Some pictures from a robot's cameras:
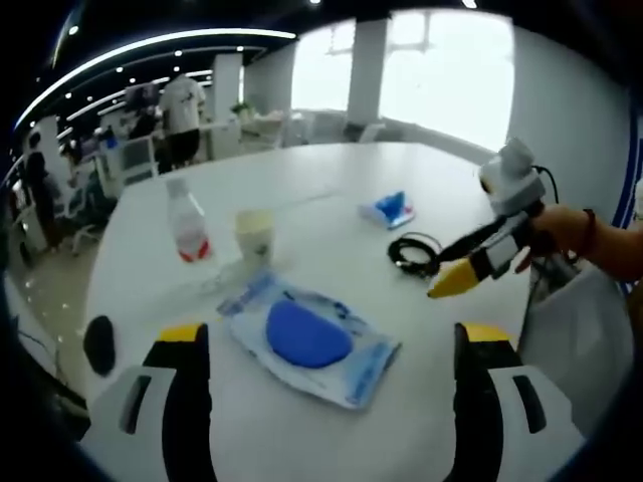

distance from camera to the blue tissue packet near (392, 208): 499 mm.
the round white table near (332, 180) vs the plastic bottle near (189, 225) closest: The plastic bottle.
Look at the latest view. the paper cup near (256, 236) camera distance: 283 mm.
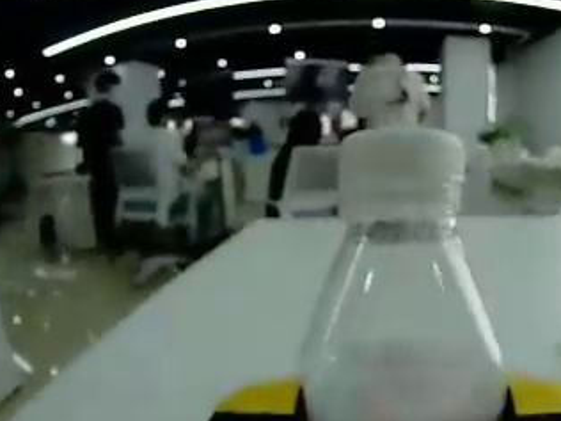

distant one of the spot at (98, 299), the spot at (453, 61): The spot at (453, 61).
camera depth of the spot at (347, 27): 4929 mm.
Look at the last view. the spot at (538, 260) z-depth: 444 mm.
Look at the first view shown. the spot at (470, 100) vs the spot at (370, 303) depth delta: 1316 mm.
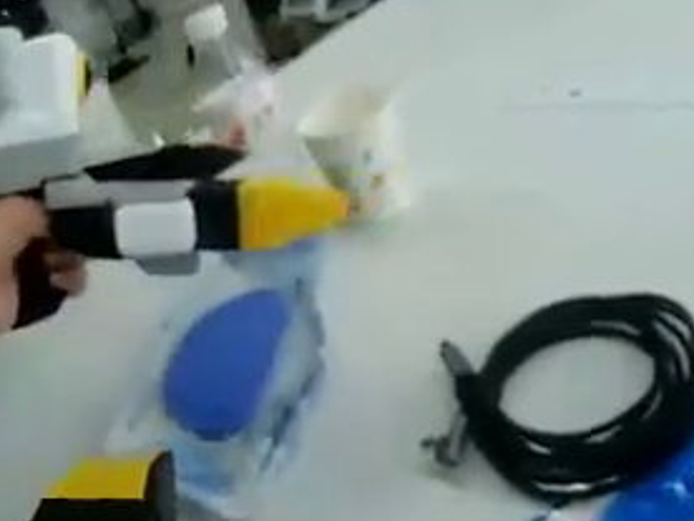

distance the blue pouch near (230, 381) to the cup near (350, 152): 160 mm.
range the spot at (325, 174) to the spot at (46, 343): 302 mm.
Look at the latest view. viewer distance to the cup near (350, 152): 339 mm.
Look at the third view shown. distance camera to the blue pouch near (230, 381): 294 mm.
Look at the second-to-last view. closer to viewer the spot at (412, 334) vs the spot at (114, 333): The spot at (412, 334).
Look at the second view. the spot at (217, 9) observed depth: 4441 mm.
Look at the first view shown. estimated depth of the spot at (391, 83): 2254 mm.
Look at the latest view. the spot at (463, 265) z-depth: 310 mm.
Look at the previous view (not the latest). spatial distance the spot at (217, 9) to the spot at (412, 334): 5178 mm.
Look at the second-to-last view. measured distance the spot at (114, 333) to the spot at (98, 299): 2566 mm.
